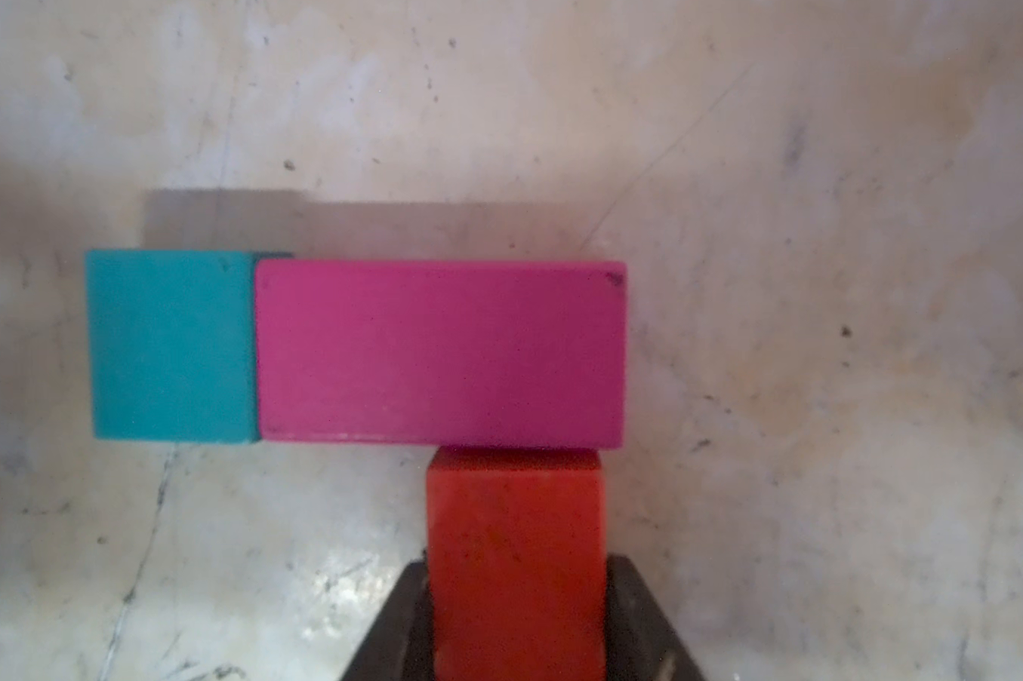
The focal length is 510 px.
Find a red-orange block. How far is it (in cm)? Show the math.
Location: (516, 495)
Edge pixels: (432, 610), (605, 610)
Apparent size = 605 − 432 = 173 px
True size ≈ 2.8 cm
Distance from the camera = focal length × true size / apparent size = 510 × 2.8 / 173 = 8.3 cm
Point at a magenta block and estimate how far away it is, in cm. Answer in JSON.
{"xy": [441, 353], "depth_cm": 8.2}
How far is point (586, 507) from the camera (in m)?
0.082
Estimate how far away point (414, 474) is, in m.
0.099
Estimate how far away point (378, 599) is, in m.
0.102
